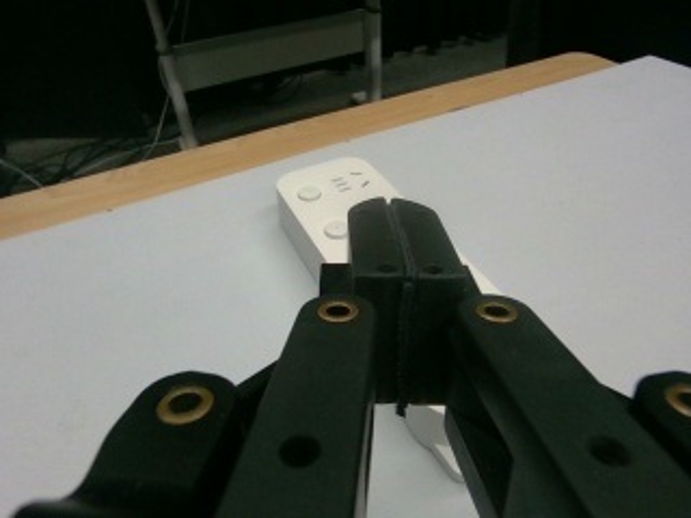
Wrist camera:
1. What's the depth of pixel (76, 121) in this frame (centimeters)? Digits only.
171.7
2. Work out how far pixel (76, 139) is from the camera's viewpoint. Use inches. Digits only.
70.1
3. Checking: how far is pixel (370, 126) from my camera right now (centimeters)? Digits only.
47.9
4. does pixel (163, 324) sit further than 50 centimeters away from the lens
Nope.
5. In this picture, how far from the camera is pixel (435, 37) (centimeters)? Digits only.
236.0
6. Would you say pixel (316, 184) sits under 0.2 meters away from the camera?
Nope.
